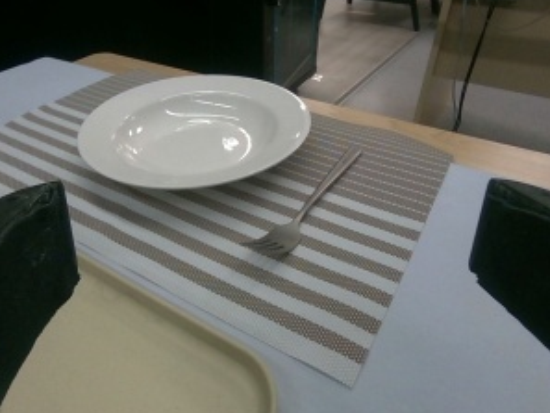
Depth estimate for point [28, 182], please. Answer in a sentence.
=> Point [28, 182] sits about 35.1 centimeters away.
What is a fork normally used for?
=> It is used to pick up food and bring it to the mouth.
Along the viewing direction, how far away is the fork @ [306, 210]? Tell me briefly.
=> 32.3 centimeters.
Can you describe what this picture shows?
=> A table is set with tableware on a striped placemat, with part of a beige tray in front and dark gripper fingers at both sides.
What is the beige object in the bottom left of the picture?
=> A tray
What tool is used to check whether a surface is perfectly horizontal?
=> A spirit level
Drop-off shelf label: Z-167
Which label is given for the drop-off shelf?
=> Z-167
